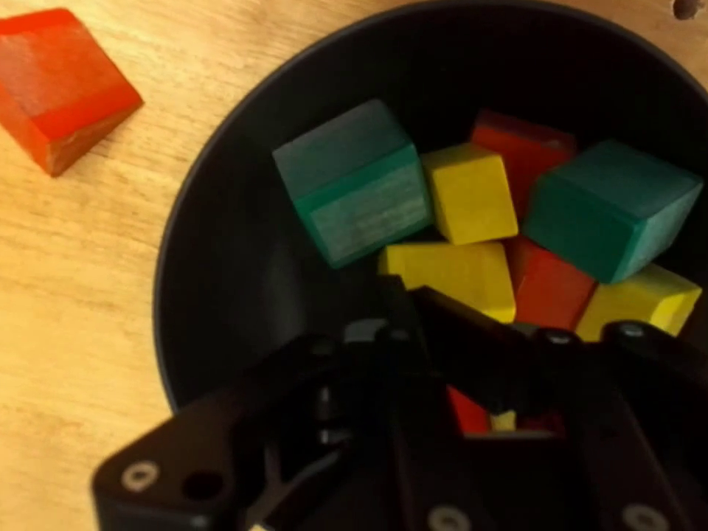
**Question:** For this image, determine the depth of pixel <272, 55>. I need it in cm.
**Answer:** The camera is separated from pixel <272, 55> by 19.2 centimetres.

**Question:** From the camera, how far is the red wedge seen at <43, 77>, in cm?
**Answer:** The depth at the red wedge seen at <43, 77> is 16.0 centimetres.

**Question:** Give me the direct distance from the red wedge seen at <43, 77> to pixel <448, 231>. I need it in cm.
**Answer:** The estimated distance from pixel <448, 231> to the red wedge seen at <43, 77> is 13.3 centimetres.

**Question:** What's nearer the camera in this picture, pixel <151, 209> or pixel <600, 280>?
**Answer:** Between pixel <151, 209> and pixel <600, 280>, the lens is nearest to pixel <600, 280>.

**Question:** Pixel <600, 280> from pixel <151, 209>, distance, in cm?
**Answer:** The segment joining pixel <600, 280> and pixel <151, 209> has a length of 15.7 centimetres.

